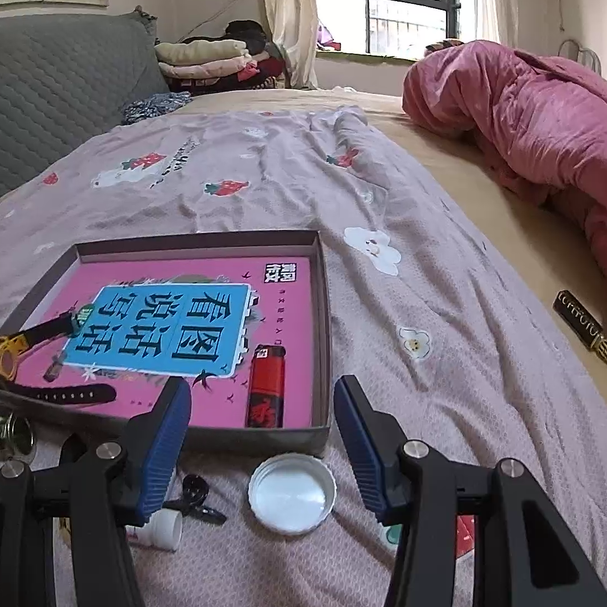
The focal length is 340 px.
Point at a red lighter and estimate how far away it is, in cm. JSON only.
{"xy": [266, 387], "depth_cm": 21.3}
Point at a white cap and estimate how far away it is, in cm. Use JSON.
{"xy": [292, 485], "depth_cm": 17.1}
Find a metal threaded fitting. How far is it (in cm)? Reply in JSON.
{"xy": [8, 432], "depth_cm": 16.9}
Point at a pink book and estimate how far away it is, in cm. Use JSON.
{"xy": [169, 318], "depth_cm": 28.6}
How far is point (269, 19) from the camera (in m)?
1.813
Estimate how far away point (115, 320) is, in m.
0.289
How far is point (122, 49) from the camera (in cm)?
105.1
